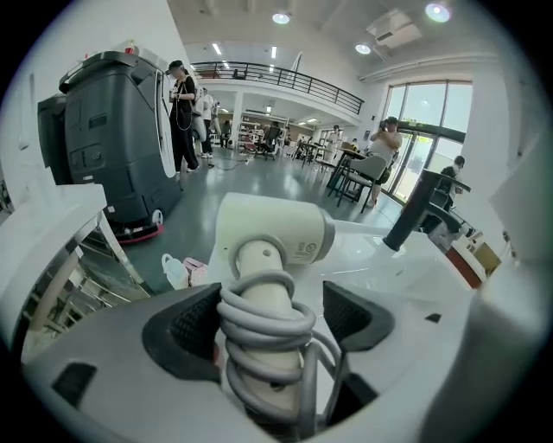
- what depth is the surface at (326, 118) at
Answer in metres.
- 4.566 metres
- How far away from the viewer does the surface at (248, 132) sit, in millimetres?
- 4585 millimetres
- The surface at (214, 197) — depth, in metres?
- 1.211 metres
